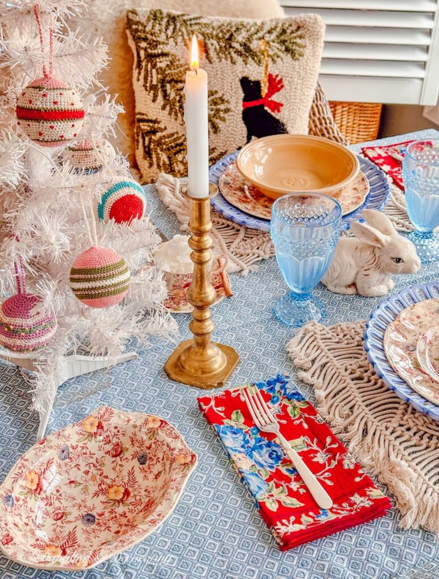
> Identify whichever of the brass candlestick holder and the macrame placemat near [253, 239] lies farther from the camera.
the macrame placemat
> Identify whichever of the spot at pixel [324, 452] and the spot at pixel [343, 170] lies farther from the camera.
the spot at pixel [343, 170]
> Identify whichever of the blue rimmed plate near [261, 224] and the spot at pixel [438, 405] lies farther from the camera.
the blue rimmed plate near [261, 224]
> Identify whichever of the white taper candle and the textured knit pillow near [236, 81] lies farther from the camera.
the textured knit pillow
> What is the distance between the camera and the spot at pixel [147, 39]? (in m)
1.75 metres
